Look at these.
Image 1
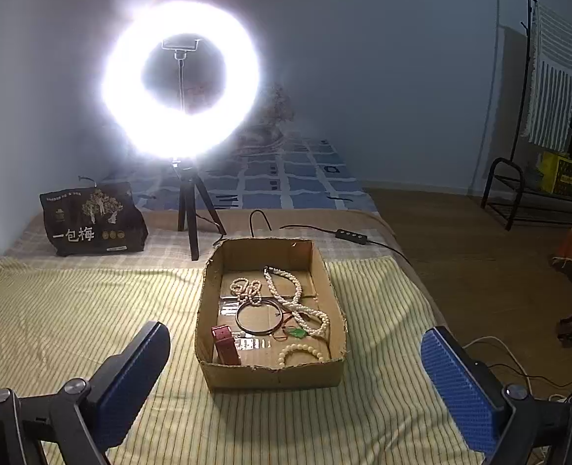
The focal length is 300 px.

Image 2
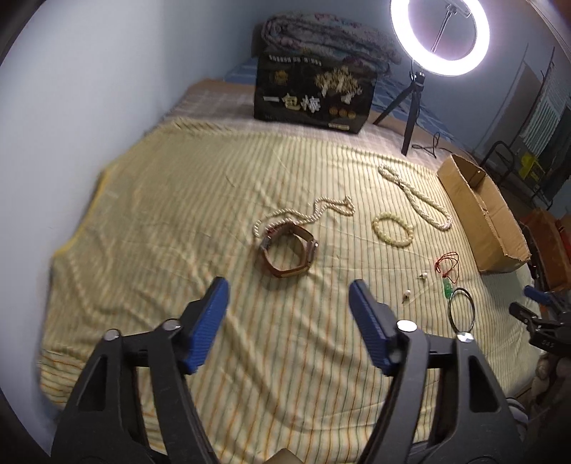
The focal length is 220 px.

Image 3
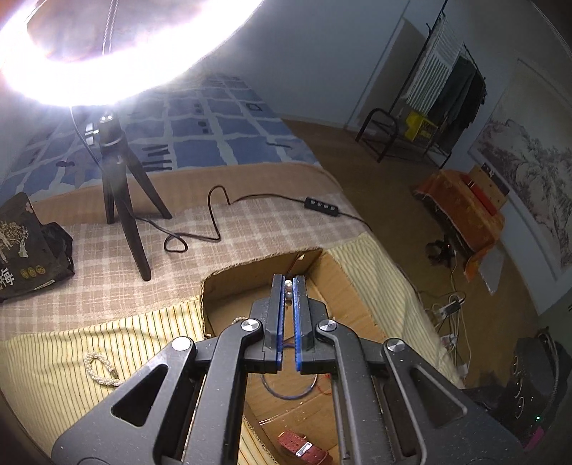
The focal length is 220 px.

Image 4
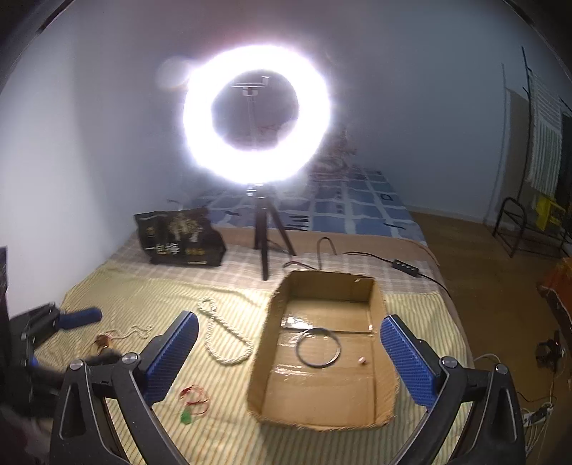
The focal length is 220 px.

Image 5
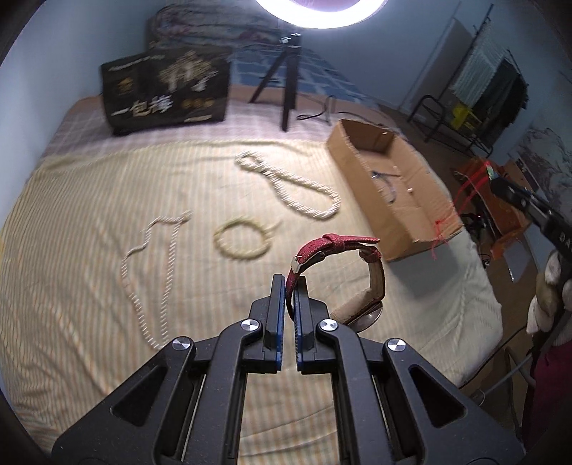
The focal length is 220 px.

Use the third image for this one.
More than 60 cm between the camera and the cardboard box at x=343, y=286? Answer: no
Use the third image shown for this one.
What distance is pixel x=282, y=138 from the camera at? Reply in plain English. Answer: Depth: 65.4 cm.
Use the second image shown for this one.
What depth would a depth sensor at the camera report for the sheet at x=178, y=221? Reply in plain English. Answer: Somewhere near 23.7 cm.
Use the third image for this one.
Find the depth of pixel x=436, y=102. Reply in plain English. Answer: Depth: 151.8 cm.
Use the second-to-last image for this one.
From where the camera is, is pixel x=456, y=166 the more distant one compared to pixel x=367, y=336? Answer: yes
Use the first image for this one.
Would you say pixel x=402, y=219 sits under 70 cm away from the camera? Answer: no
